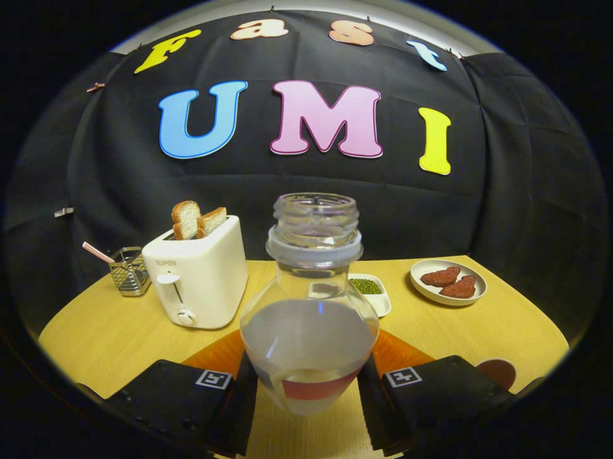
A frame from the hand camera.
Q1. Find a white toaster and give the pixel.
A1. <196, 281>

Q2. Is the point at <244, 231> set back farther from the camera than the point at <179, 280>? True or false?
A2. true

